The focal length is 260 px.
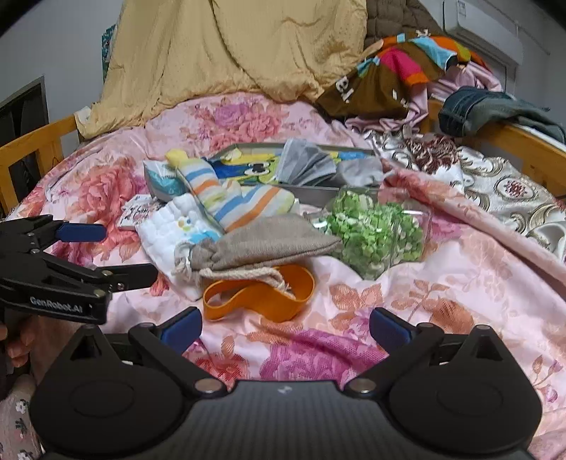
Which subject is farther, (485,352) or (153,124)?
(153,124)

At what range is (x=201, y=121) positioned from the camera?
29.89 inches

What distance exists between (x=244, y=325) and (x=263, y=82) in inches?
34.17

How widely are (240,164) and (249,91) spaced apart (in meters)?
0.448

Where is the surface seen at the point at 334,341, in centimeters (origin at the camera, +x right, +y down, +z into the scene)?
(4.0, 8.0, 20.6)

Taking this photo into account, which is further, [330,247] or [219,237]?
[219,237]

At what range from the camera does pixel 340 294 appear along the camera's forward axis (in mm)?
274

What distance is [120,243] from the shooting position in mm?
302

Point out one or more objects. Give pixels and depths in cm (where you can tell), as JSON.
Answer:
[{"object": "shallow tray", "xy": [318, 193], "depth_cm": 39.2}, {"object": "grey face mask", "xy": [306, 164], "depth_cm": 42.0}, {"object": "pink floral bedspread", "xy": [406, 300], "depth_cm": 23.6}, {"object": "orange band", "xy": [258, 300]}]

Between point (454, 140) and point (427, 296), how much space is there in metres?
0.448

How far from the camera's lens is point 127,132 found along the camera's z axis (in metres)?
0.590

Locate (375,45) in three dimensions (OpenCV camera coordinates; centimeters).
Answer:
(31.6, -71.1, 69.0)

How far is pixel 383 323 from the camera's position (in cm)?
11.7

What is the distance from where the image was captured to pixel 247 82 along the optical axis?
0.823 meters

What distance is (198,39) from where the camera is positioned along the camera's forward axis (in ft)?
2.680

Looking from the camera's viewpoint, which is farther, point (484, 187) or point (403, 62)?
point (403, 62)

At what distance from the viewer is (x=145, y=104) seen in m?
0.791

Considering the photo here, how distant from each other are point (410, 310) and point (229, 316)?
0.554 feet
